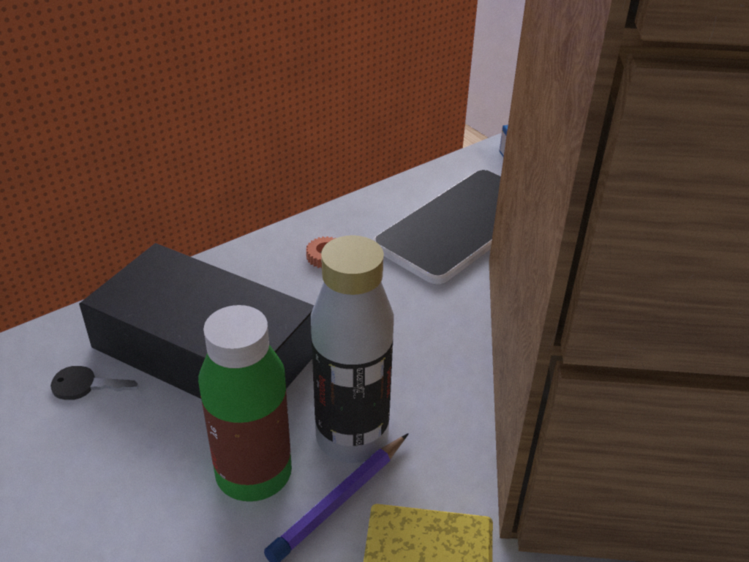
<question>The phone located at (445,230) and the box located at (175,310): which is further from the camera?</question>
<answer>The phone</answer>
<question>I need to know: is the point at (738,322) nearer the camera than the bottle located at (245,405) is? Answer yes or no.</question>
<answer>Yes</answer>
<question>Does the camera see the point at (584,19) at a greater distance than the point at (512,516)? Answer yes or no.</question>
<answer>No</answer>
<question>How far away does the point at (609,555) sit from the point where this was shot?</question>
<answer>41.0 cm</answer>
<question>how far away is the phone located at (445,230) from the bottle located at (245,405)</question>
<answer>27.4 cm</answer>
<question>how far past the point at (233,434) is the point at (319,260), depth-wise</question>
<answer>18.6 cm</answer>
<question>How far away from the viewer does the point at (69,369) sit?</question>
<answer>51.0 cm</answer>
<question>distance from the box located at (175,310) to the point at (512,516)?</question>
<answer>23.3 cm</answer>
